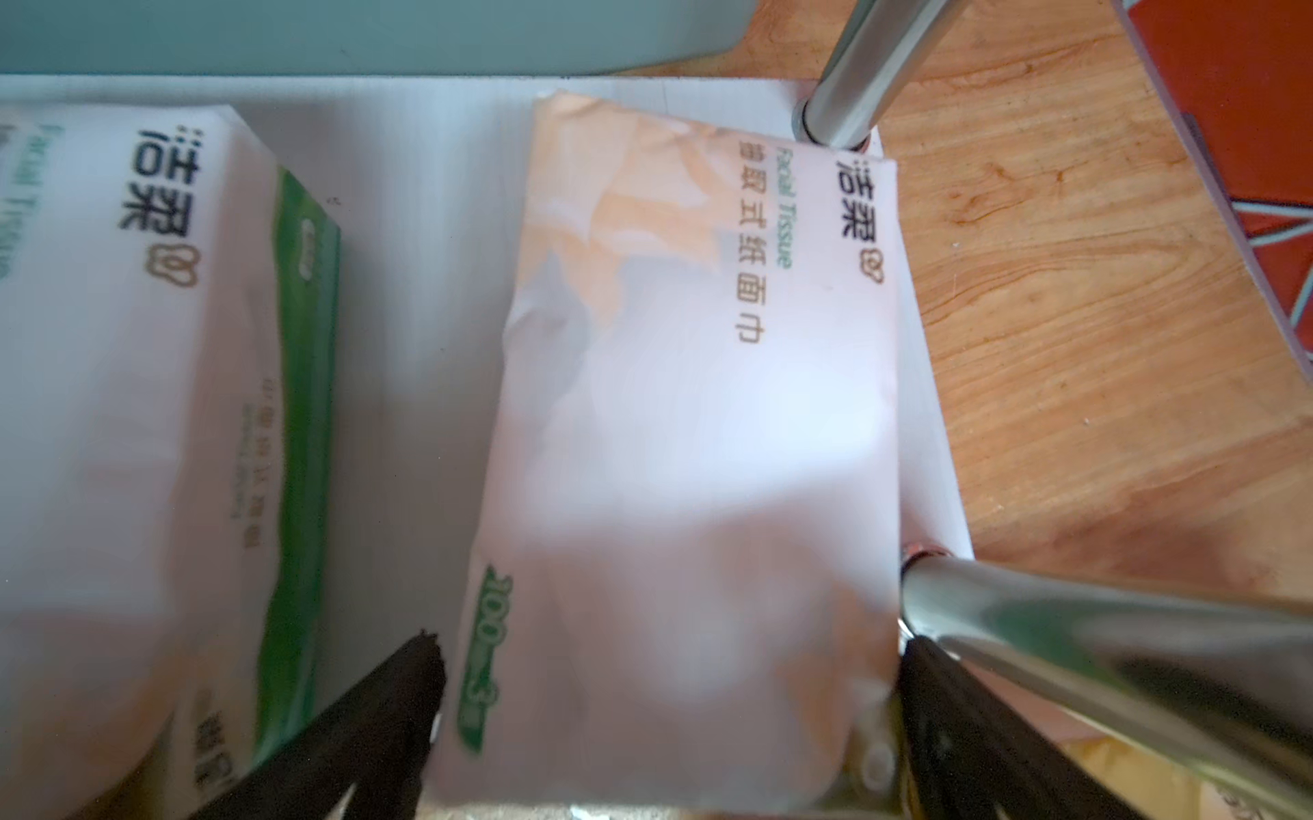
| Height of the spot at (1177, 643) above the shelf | 6.6 cm |
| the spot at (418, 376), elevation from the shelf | 0.0 cm |
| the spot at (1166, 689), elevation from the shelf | 6.4 cm |
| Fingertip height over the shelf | 3.6 cm |
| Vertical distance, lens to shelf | 13.9 cm |
